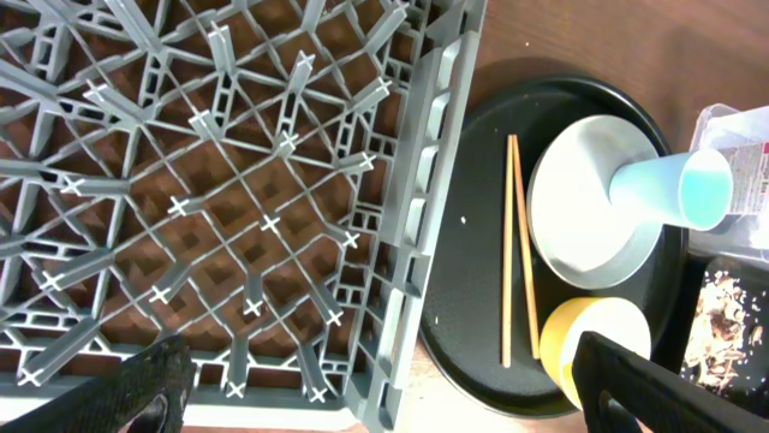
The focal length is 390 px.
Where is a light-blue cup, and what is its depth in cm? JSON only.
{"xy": [671, 190], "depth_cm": 36.6}
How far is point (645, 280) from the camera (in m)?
0.472
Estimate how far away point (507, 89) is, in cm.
38.0
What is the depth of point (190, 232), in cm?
30.9
